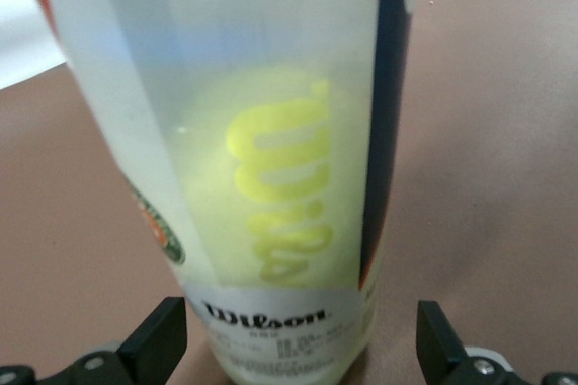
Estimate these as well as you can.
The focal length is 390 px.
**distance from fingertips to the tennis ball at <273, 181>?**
roughly 105 mm

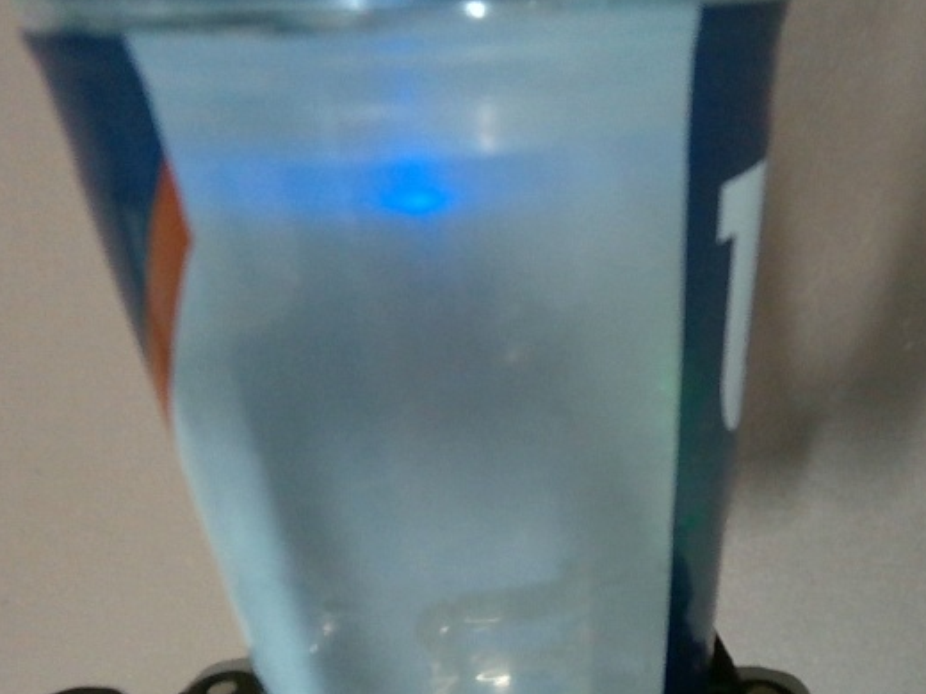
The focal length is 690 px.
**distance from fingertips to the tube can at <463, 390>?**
roughly 83 mm

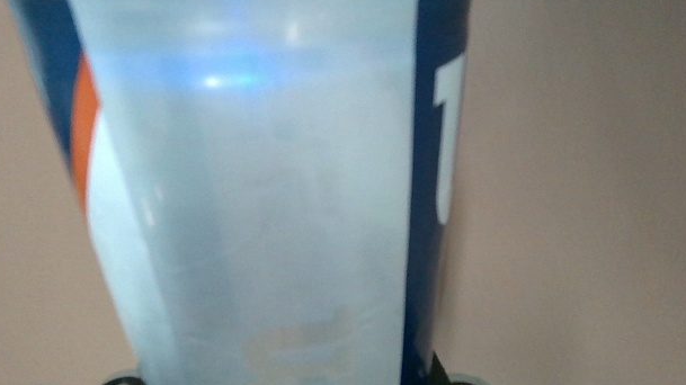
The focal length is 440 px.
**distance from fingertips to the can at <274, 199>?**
roughly 82 mm

